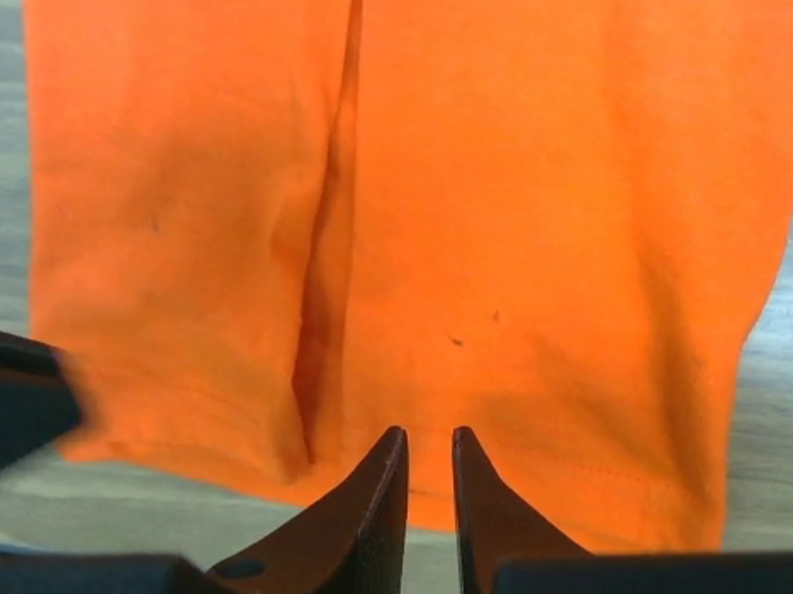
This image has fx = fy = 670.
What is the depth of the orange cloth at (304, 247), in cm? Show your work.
Real size ≈ 21.8 cm
Edges: (33, 247), (781, 247)
Size in the image = 781 − 33 = 748 px
Depth = focal length × real size ÷ size in the image = 670 × 21.8 ÷ 748 = 19.5 cm
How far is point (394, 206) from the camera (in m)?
0.181
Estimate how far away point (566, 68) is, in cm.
16.6
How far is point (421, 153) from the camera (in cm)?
17.7
